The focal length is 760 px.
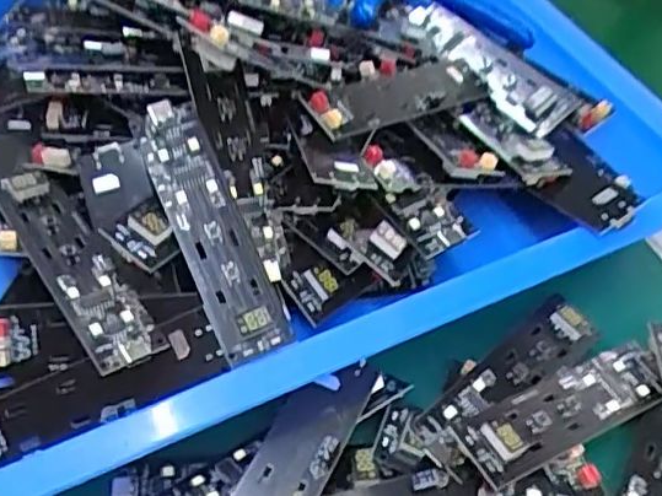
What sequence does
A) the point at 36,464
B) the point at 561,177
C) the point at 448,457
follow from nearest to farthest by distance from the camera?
the point at 36,464
the point at 448,457
the point at 561,177

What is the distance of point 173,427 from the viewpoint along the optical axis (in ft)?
0.743

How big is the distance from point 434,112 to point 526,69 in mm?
60

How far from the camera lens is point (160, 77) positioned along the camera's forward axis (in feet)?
0.929

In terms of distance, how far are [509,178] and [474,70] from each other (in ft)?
0.190

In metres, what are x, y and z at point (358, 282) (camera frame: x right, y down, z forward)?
(0.010, 0.013, 0.278)

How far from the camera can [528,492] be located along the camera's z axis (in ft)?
0.777

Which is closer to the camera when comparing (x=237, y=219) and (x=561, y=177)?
(x=237, y=219)

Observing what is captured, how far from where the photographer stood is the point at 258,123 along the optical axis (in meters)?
0.279

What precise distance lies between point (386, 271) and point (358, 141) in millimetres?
50

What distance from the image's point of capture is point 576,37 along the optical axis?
1.130 feet

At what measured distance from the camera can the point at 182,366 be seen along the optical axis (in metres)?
0.241

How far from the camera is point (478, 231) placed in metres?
0.281

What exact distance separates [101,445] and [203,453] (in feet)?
0.131

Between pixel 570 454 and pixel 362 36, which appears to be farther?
pixel 362 36

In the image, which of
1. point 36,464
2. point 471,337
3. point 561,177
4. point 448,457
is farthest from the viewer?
point 561,177

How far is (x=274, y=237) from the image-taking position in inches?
10.60

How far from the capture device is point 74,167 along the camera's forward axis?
10.68 inches

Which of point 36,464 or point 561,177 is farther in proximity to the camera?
point 561,177

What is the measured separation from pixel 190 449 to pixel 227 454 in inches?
0.48

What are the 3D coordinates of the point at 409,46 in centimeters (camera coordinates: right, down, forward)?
(3.5, -9.0, 34.3)

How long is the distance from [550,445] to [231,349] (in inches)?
4.17

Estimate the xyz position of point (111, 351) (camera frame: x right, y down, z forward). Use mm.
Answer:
(-68, 32, 230)
